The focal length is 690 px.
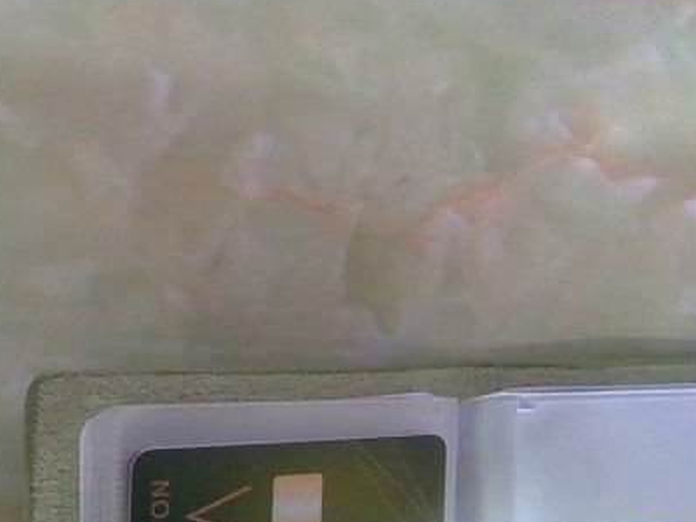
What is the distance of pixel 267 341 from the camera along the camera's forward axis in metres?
0.122

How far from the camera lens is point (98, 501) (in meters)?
0.100

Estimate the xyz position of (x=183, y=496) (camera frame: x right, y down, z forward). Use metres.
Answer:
(-0.026, 0.037, 0.102)

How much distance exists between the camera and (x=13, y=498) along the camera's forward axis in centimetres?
10.4

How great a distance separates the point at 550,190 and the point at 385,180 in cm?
3.7

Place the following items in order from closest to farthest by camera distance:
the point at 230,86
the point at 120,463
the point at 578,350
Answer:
the point at 120,463, the point at 230,86, the point at 578,350

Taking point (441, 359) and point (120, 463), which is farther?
point (441, 359)

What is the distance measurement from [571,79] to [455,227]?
0.137 feet

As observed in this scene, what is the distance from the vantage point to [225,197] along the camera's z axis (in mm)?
120

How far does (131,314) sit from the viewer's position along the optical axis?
11.3 centimetres

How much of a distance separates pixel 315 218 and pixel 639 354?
7.9 centimetres

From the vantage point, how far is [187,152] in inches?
4.65

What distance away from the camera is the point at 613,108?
0.154 meters

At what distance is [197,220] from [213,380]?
2.8 centimetres

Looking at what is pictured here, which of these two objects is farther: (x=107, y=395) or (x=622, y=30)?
(x=622, y=30)

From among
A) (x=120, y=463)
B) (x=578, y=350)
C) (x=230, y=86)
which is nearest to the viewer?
(x=120, y=463)

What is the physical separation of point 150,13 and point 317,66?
31 mm

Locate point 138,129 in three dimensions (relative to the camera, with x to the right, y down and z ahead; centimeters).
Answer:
(-3.6, -2.2, 11.5)

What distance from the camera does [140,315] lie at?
11.3 cm

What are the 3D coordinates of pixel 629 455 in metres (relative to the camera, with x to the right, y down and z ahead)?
(0.055, 0.039, 0.139)

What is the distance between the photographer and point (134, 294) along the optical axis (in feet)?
0.372

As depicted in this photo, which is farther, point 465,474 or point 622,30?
point 622,30
